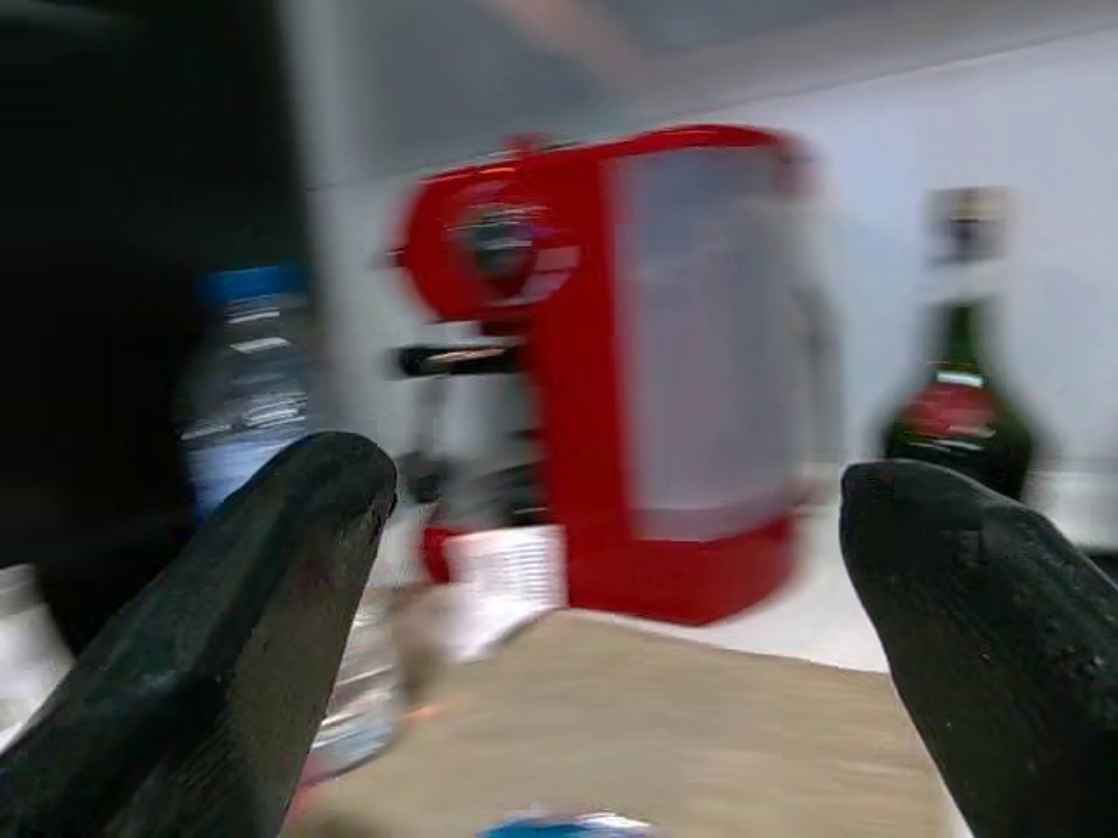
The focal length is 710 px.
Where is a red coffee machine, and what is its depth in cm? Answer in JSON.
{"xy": [626, 269], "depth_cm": 39.3}
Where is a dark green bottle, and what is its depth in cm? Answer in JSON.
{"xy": [961, 423], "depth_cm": 42.5}
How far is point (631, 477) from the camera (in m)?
0.412
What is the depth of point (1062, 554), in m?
0.067
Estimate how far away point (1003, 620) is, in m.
0.066
